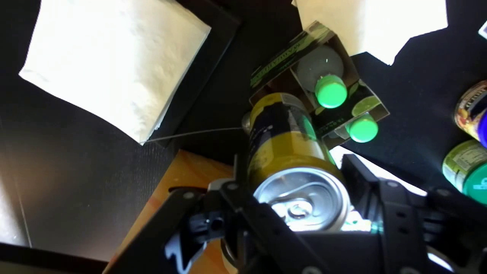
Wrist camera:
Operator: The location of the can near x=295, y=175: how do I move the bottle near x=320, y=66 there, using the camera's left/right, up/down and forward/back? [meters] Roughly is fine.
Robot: left 0.05 m, down 0.09 m and back 0.12 m
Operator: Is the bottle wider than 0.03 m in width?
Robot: yes
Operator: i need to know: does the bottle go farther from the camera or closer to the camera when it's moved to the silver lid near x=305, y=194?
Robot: closer
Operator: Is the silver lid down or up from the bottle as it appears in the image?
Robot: down
